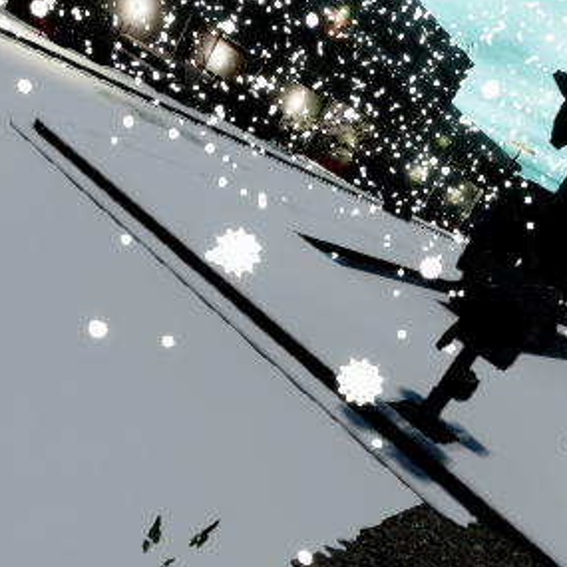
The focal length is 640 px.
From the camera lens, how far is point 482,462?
679cm

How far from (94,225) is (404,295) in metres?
10.8

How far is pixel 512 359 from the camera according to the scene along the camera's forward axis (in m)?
6.77

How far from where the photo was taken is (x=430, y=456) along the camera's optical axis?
6248 mm

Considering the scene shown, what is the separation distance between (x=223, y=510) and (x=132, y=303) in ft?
9.59

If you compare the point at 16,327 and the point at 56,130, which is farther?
the point at 56,130

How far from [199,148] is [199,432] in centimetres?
1797

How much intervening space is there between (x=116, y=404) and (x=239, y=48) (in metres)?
39.5

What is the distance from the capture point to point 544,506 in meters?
6.54

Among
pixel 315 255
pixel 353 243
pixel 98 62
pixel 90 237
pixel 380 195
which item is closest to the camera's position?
pixel 90 237

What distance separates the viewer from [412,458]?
6353 millimetres

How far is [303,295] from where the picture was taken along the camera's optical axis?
942 centimetres

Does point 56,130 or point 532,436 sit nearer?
point 532,436

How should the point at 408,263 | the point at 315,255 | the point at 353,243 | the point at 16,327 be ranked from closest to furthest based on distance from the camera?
the point at 16,327 < the point at 315,255 < the point at 353,243 < the point at 408,263

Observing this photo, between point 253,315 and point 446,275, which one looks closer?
point 253,315

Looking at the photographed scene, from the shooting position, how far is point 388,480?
5.84m

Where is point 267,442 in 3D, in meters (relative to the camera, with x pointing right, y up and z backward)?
(-0.13, -1.34, -5.29)

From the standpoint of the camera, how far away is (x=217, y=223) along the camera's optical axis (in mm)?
10868

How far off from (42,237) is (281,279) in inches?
149

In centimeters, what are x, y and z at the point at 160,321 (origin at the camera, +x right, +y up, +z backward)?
(-126, -39, -646)

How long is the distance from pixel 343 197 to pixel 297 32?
17.2m

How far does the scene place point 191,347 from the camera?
6274mm

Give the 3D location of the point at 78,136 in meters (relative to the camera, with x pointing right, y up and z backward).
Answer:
(-3.71, 2.64, -11.50)
